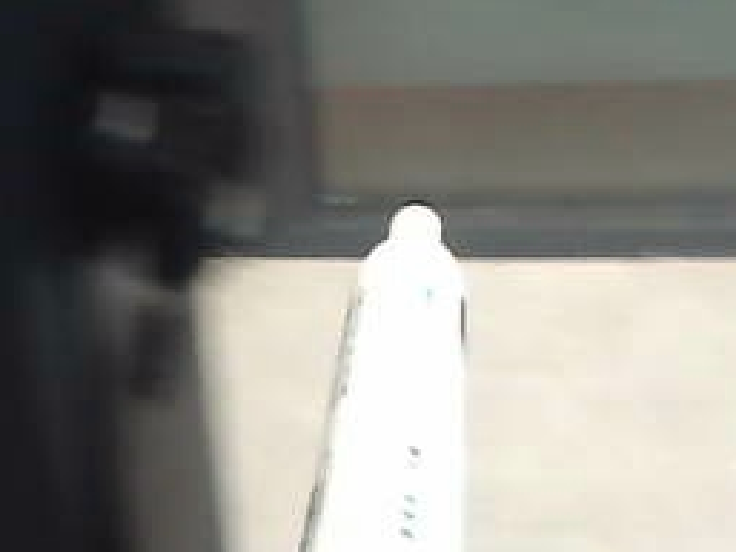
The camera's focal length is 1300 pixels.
Compared with pixel 153,347, pixel 660,107 is farther from the lens by 64.5 inches.
Compared with the pen at 382,519, pixel 554,361 is farther from the lens by 61.0 inches.
Compared with pixel 339,504, pixel 694,235 is farther from the lens by 67.3 inches.
Compared with pixel 207,204, pixel 574,164 is farther from the lens by 67.2 inches.
